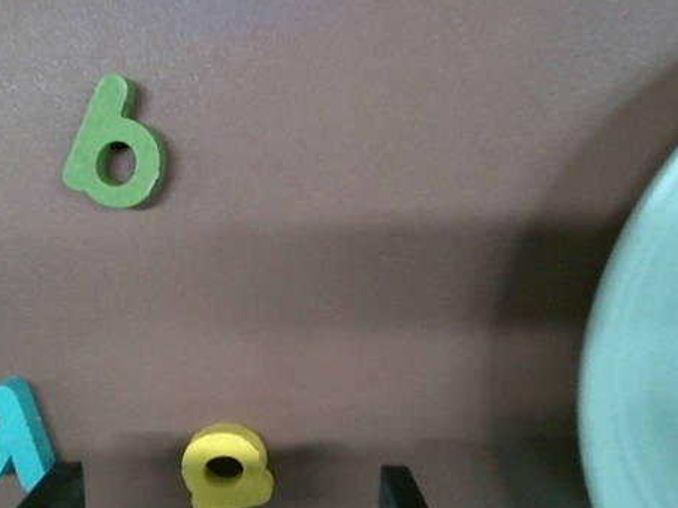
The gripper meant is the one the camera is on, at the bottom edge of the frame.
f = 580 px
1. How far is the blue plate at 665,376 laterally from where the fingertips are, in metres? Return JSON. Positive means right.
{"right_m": 0.12}
